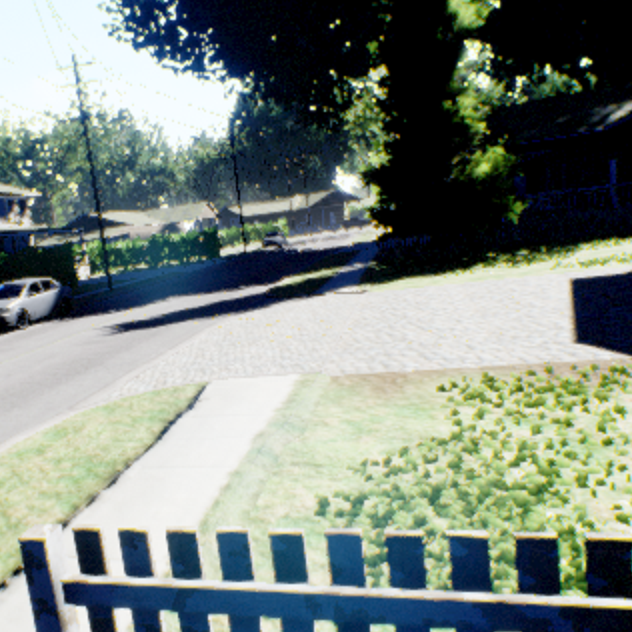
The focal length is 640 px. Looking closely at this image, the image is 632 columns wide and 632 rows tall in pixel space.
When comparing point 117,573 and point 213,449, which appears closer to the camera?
point 117,573

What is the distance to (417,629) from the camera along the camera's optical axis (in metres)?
2.20

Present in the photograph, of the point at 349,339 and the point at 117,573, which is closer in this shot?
the point at 117,573

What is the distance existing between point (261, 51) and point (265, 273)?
20417 mm

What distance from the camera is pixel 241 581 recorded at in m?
2.26

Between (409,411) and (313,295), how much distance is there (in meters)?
12.3

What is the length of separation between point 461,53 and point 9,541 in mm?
23181

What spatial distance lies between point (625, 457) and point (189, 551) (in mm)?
4913

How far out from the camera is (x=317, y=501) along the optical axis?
539 cm

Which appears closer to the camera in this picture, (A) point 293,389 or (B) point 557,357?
(A) point 293,389

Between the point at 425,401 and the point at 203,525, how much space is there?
3918mm

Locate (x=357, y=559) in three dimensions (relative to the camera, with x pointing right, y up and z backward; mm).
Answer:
(125, -821, -2189)

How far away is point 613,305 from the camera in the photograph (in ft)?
43.5

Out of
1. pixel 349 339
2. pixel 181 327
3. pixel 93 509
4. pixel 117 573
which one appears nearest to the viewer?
pixel 117 573

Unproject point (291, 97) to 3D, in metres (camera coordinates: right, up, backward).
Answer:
(-2.33, 17.44, -52.27)

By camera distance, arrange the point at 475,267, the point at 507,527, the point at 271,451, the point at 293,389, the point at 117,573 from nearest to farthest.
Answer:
the point at 117,573
the point at 507,527
the point at 271,451
the point at 293,389
the point at 475,267

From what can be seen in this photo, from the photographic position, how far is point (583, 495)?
17.7 feet

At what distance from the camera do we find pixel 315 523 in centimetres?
509

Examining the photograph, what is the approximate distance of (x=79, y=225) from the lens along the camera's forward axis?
7351cm

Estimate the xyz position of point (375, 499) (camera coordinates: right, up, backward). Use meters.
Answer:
(0.46, -1.54, -5.47)

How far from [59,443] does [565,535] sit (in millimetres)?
5440

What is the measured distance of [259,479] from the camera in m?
5.94

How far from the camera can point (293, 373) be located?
9.88 meters
